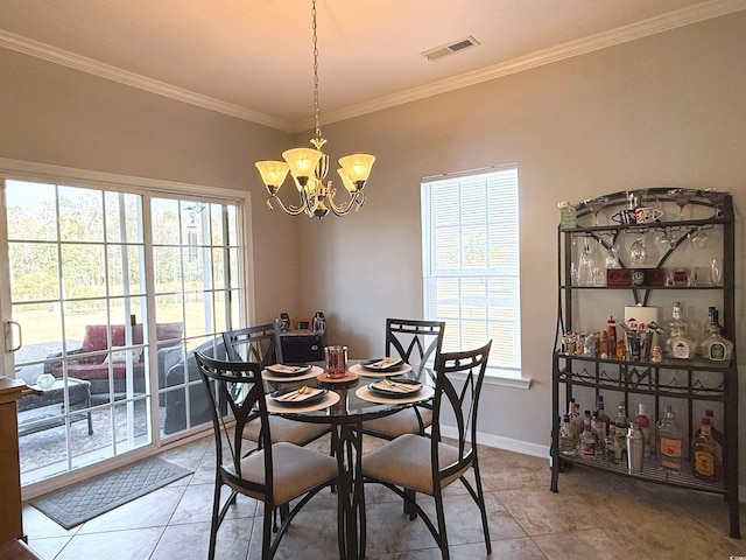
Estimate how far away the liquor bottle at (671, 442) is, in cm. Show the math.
Opposite edges: (669, 405), (672, 471)
Real size ≈ 37.4 cm
Apparent size = sqrt((672 - 669)^2 + (471 - 405)^2) = 66 px
Focal length ≈ 440 px
Distance = focal length * real size / apparent size = 440 * 37.4 / 66 = 249.3 cm
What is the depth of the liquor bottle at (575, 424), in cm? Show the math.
Opposite edges: (571, 399), (578, 442)
Real size ≈ 27.5 cm
Apparent size = sqrt((578 - 571)^2 + (442 - 399)^2) = 44 px
Distance = focal length * real size / apparent size = 440 * 27.5 / 44 = 275.0 cm
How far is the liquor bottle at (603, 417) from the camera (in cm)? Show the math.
Opposite edges: (601, 395), (601, 440)
Real size ≈ 28.1 cm
Apparent size = 440 - 395 = 45 px
Distance = focal length * real size / apparent size = 440 * 28.1 / 45 = 274.8 cm
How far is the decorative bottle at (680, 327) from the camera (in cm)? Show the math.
Opposite edges: (679, 302), (679, 360)
Real size ≈ 32.9 cm
Apparent size = 360 - 302 = 58 px
Distance = focal length * real size / apparent size = 440 * 32.9 / 58 = 249.6 cm
